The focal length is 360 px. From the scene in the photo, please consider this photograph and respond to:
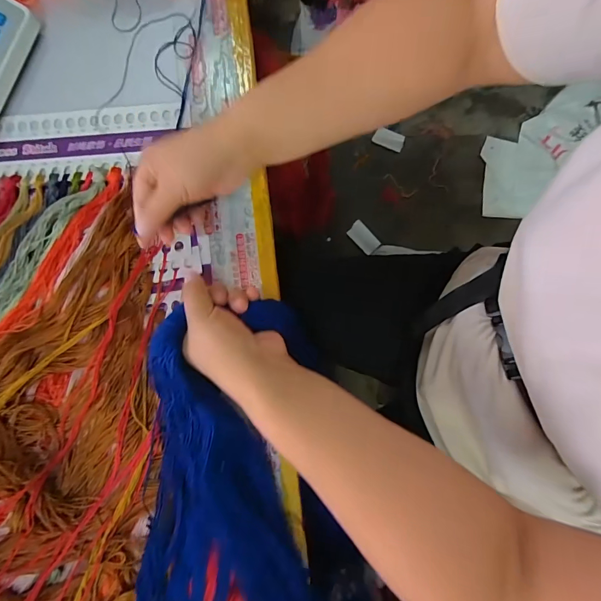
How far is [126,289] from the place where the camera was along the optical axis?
34.8cm

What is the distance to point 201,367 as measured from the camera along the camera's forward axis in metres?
0.286

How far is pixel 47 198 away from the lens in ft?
1.206

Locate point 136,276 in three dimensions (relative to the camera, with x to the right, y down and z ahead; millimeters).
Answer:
(-165, -25, 356)

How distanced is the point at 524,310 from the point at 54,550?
441 millimetres

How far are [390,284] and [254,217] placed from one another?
0.245 meters

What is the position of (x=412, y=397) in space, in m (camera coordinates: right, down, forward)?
(0.147, 0.127, 0.483)

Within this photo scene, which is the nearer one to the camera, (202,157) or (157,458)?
(202,157)

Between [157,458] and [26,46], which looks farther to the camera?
[26,46]

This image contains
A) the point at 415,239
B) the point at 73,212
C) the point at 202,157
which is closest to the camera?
the point at 202,157

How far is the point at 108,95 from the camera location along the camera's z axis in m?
0.395

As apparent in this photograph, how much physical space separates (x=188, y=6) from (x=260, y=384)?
43.1 centimetres

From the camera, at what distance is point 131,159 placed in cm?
38.0

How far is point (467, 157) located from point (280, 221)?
56.2 centimetres

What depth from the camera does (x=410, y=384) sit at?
1.589 ft

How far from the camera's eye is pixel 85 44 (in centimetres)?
40.2

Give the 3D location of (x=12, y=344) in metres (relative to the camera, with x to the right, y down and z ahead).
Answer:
(-0.264, 0.040, 0.325)

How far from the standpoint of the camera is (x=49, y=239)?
1.151 ft

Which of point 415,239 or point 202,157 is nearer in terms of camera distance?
point 202,157

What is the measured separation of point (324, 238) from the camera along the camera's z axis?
984 mm

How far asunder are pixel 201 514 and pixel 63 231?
297mm

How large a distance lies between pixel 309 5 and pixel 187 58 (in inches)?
34.68

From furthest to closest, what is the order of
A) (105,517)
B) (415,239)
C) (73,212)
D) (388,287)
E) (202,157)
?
(415,239) > (388,287) > (73,212) > (105,517) > (202,157)
